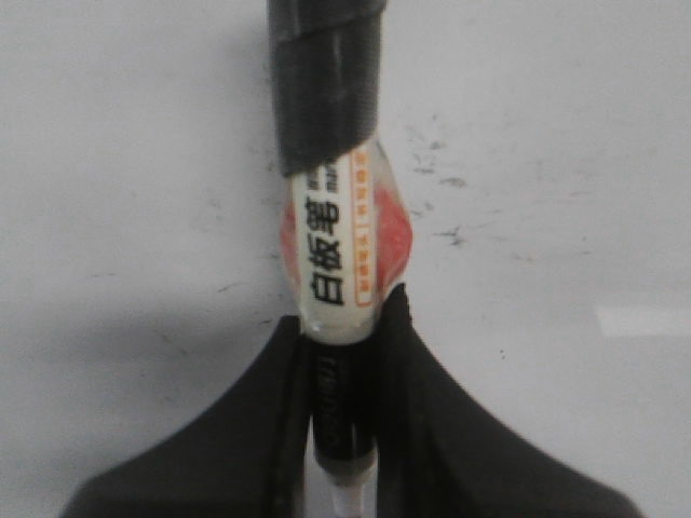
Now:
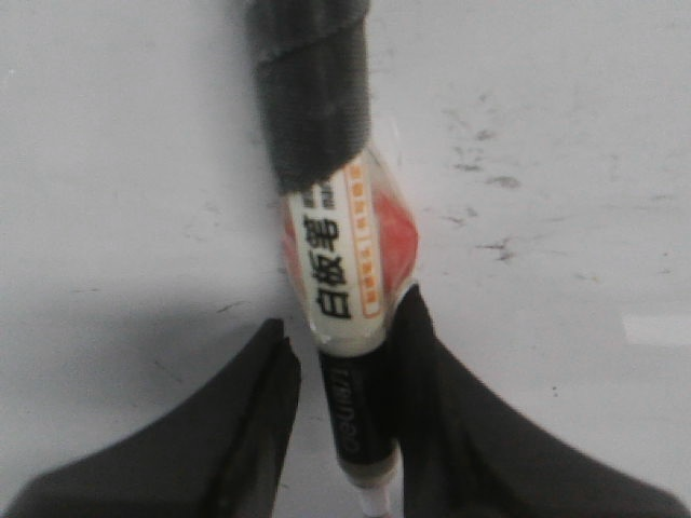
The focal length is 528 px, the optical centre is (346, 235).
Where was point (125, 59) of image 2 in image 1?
[145, 85]
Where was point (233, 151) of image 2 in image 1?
[234, 159]
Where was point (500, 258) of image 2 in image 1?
[453, 243]
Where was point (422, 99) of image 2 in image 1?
[387, 117]
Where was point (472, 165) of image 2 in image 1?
[428, 169]
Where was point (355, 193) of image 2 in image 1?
moved
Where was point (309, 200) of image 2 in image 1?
moved
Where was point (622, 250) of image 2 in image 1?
[548, 236]
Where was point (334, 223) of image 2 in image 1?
moved
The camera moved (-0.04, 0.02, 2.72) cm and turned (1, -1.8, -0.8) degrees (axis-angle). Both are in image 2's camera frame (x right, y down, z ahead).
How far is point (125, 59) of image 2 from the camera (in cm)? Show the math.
Same point in image 1: (145, 85)
Lens distortion: small
Without the rotation = (145, 85) rotated by (-1, 1.8, 0.8) degrees = (167, 94)
Disparity in x = 167 - 125 = 42 px
Pixels from centre = 167 - 346 = -179 px
Depth = (focal length * move right - pixels from centre * move ahead) / disparity = (528 * (-0.04) - (-179) * 2.72) / 42 = (-21.12 - (-486.88)) / 42 = 465.76 / 42 = 11.1 cm
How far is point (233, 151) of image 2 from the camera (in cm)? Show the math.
Same point in image 1: (234, 159)
Lens distortion: small
Without the rotation = (234, 159) rotated by (-1, 1.8, 0.8) degrees = (252, 167)
Disparity in x = 252 - 233 = 19 px
Pixels from centre = 252 - 346 = -94 px
Depth = (focal length * move right - pixels from centre * move ahead) / disparity = (528 * (-0.04) - (-94) * 2.72) / 19 = (-21.12 - (-255.68)) / 19 = 234.56 / 19 = 12.3 cm
